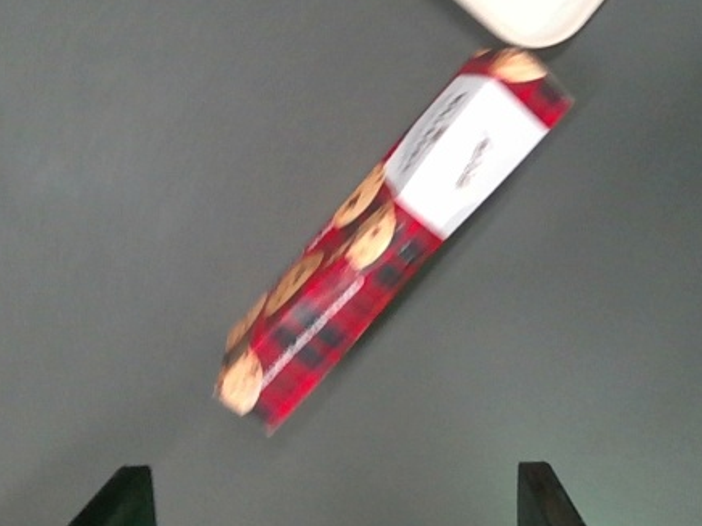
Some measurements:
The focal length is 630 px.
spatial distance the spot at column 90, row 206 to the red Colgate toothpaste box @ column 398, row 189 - no red Colgate toothpaste box visible
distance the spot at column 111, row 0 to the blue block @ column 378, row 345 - blue block not found
depth reading for the red cookie box @ column 395, row 235 - 31.5 cm
